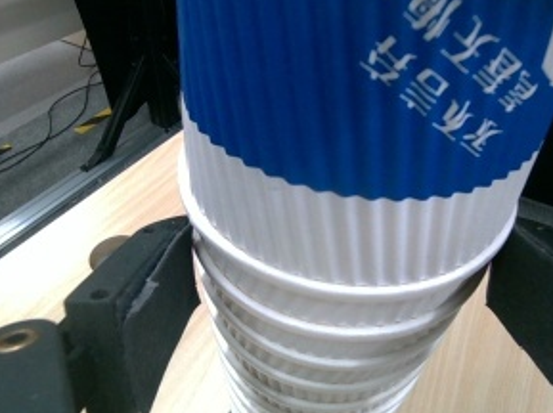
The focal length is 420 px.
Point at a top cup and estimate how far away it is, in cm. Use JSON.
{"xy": [374, 92], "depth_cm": 4.6}
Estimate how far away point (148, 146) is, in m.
1.529
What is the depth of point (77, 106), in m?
1.716
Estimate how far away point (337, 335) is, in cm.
7.3
